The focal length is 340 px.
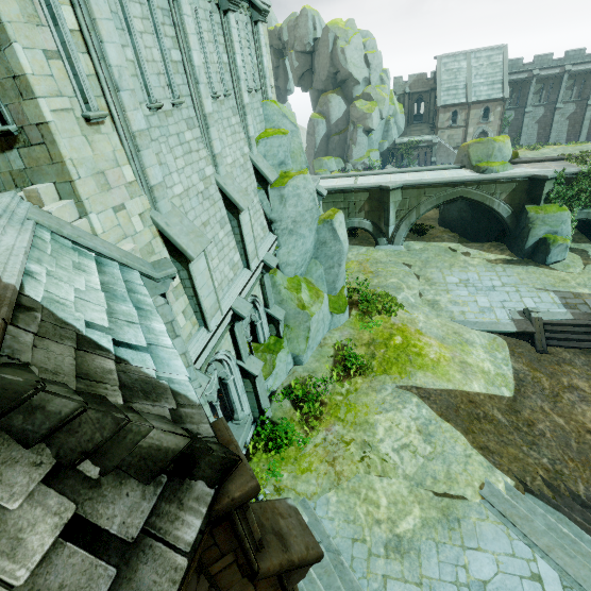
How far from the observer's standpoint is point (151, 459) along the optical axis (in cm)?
237

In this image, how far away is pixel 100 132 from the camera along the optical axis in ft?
20.7

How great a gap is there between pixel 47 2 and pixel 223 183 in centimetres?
560

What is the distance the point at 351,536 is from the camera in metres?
10.6

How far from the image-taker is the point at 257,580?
3267mm

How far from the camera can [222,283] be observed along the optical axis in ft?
34.5

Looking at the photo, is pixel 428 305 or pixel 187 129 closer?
pixel 187 129

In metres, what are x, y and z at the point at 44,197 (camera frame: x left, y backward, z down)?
(4.38, -5.73, -1.72)

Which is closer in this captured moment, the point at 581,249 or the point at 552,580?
the point at 552,580

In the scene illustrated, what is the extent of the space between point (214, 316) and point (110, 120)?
5140 millimetres

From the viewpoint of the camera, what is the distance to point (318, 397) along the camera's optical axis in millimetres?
13885

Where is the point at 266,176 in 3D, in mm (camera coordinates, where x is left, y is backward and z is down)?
(1166, -13188, -4656)

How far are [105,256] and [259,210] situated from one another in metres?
8.58

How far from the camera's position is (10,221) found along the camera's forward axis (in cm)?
447

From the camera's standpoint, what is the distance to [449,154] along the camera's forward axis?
48.6 m

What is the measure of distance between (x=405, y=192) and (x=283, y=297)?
1452cm

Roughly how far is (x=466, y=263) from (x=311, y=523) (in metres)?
19.2

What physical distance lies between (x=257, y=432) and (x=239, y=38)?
14.8 meters

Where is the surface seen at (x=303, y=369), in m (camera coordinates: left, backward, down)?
(-0.33, -15.44, 3.31)

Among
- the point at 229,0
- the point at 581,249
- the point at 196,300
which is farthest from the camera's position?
the point at 581,249

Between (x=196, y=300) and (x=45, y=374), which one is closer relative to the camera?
(x=45, y=374)

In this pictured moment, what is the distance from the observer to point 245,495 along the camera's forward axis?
8.58ft

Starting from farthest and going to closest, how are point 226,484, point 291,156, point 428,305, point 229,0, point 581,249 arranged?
point 581,249
point 428,305
point 291,156
point 229,0
point 226,484
